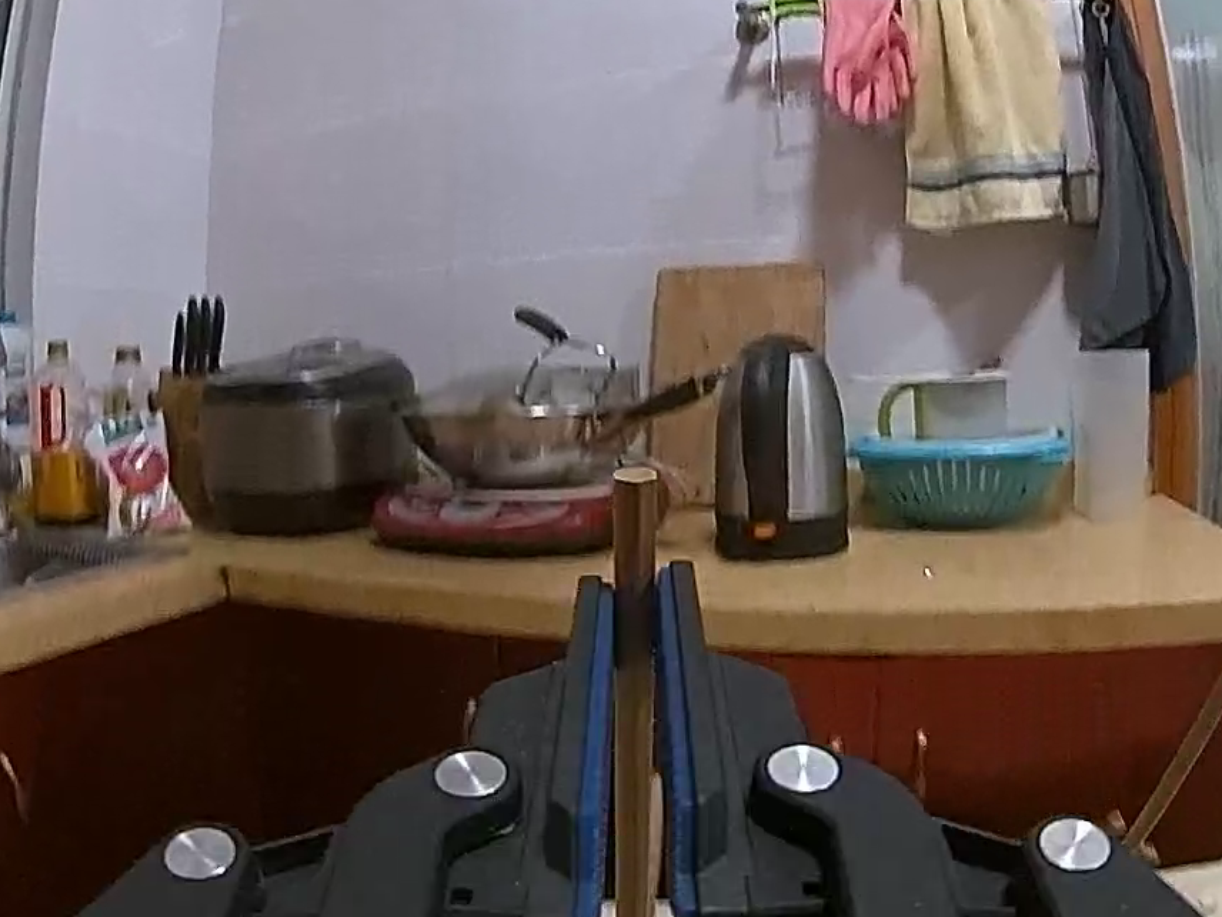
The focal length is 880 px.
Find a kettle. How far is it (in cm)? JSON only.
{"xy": [781, 446], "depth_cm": 87.7}
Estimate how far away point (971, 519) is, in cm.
97.2
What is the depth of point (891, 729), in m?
0.701
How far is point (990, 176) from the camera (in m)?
1.083
